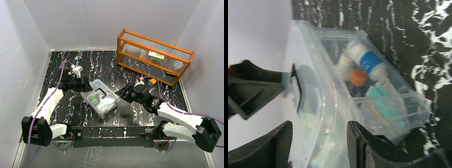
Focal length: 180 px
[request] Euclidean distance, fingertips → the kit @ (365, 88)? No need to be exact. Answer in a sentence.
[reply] The kit @ (365, 88) is 16 cm away.
